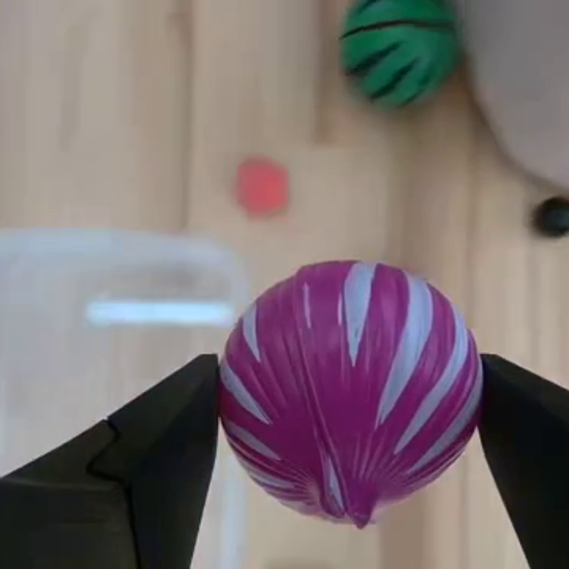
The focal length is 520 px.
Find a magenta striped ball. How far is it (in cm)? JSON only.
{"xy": [350, 402], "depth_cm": 8.5}
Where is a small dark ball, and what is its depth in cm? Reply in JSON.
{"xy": [557, 212], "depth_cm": 28.5}
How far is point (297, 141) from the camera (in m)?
0.30
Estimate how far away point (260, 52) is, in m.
0.30
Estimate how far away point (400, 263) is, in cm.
29.8
